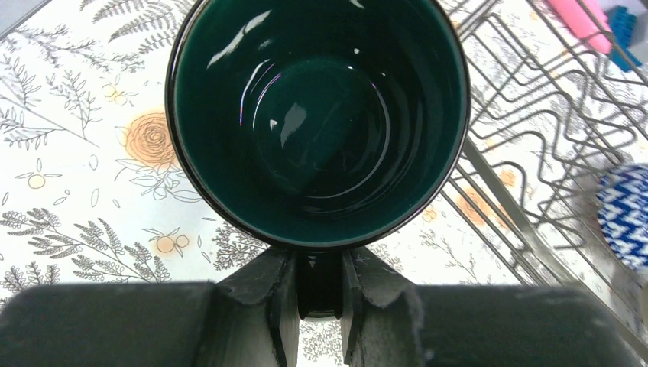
1. Tell me how far into the scene the surface at (553,175) sits, measured from the camera. (Unit: centimetres) Reply in plain English.
The distance from the camera to the surface at (553,175) comes out to 35.4cm.
2. Tell me how far into the scene the surface at (477,214) sits, measured from the camera. (Unit: centimetres) Reply in plain English.
The distance from the camera to the surface at (477,214) comes out to 31.1cm.
3. Tell me how far into the scene the surface at (100,71) sits, measured from the camera. (Unit: centimetres) Reply in plain English.
The distance from the camera to the surface at (100,71) comes out to 23.9cm.
4. Tell me how far into the scene the surface at (352,186) sits, measured from the camera. (Unit: centimetres) Reply in plain English.
The distance from the camera to the surface at (352,186) comes out to 14.2cm.
